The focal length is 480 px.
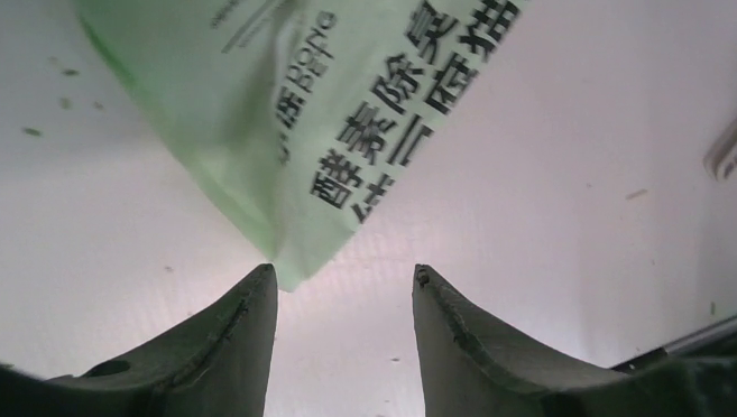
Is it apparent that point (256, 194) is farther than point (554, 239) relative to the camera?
No

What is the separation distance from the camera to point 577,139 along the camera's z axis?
0.28m

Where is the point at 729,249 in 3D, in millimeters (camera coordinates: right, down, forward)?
(259, 30, 353)

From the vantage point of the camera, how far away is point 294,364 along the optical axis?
0.844 feet

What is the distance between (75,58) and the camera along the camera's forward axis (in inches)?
7.45

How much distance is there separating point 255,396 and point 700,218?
33.9 cm

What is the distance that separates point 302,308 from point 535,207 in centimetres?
14.6

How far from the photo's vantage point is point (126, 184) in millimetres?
207

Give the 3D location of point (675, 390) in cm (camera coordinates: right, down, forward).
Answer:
(2.2, 1.3, 3.5)

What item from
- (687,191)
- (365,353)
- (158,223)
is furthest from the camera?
(687,191)

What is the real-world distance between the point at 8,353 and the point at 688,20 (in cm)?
39.8

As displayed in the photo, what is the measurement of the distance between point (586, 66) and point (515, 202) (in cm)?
8.4

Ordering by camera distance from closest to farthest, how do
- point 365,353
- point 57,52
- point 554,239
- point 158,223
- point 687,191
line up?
1. point 57,52
2. point 158,223
3. point 365,353
4. point 554,239
5. point 687,191

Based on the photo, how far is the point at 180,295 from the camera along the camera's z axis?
227 mm

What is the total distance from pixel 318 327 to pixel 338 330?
12mm

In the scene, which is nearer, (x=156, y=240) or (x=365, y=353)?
(x=156, y=240)

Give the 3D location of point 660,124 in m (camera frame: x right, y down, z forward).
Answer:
(0.178, -0.051, 0.301)

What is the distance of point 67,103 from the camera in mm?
192

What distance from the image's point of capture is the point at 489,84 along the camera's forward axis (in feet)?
0.84

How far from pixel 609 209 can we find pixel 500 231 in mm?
79

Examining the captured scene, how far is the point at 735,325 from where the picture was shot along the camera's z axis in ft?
1.23

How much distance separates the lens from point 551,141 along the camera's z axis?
27.7cm

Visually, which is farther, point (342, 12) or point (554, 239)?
point (554, 239)
